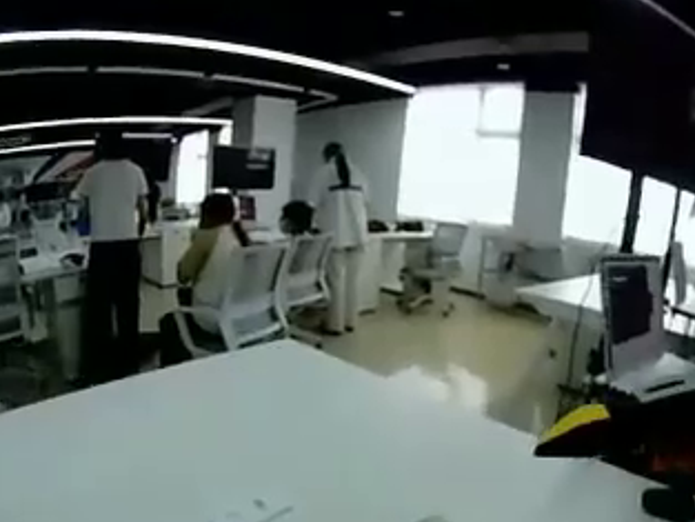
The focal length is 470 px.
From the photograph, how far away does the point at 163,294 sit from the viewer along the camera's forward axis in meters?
5.280

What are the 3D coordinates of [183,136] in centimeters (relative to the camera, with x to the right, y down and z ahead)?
(-265.5, -208.7, 712.8)

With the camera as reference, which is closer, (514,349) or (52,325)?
(52,325)

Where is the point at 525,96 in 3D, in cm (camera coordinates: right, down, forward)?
(195.2, -200.9, 501.0)

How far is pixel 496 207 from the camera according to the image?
17.210 ft

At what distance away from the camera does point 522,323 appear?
456.3 centimetres

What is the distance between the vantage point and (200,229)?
8.322ft

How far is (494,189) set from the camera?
5.273 meters

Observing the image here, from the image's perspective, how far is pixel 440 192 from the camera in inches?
226.13

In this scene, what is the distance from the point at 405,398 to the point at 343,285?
299.5 centimetres

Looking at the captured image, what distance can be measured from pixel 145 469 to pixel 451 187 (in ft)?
17.637

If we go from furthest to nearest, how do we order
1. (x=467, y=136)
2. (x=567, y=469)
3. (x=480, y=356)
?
1. (x=467, y=136)
2. (x=480, y=356)
3. (x=567, y=469)

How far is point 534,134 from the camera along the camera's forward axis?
4.947 meters

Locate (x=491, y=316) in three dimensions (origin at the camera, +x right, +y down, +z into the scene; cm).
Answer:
(150.6, 56.0, 474.8)

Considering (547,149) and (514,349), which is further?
(547,149)

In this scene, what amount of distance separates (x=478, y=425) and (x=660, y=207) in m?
4.327

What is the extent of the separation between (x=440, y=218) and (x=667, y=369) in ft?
16.214

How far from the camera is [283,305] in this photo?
2.785 metres

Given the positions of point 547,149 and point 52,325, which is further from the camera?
point 547,149

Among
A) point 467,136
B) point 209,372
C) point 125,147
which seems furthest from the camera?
point 467,136

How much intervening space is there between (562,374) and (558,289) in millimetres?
1127

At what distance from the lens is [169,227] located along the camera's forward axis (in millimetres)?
5628

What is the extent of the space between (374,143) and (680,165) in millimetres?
5925
